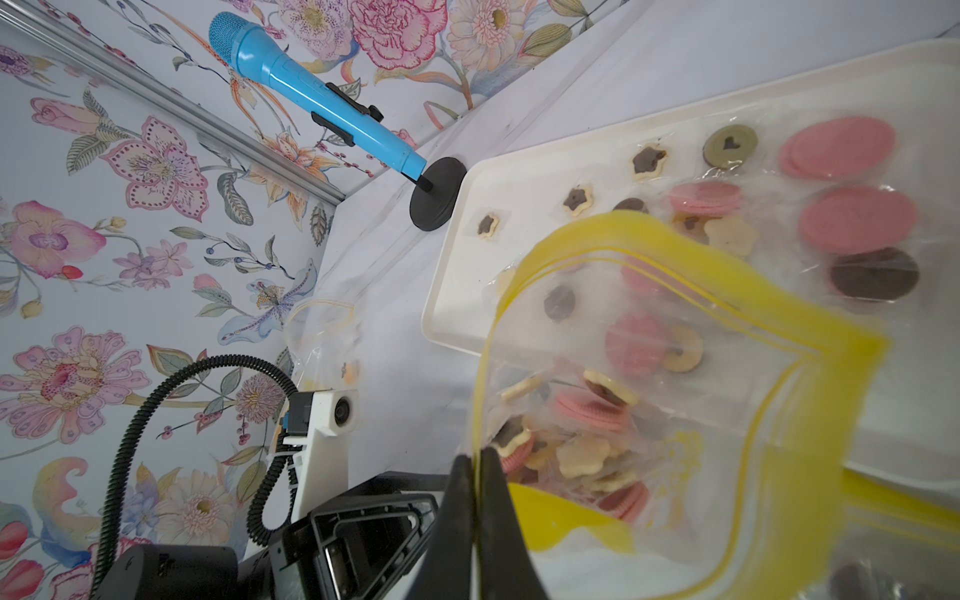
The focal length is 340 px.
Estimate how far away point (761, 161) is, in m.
0.23
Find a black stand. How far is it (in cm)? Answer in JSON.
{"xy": [438, 184], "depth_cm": 50.2}
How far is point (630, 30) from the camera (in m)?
0.37
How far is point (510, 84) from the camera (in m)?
0.49
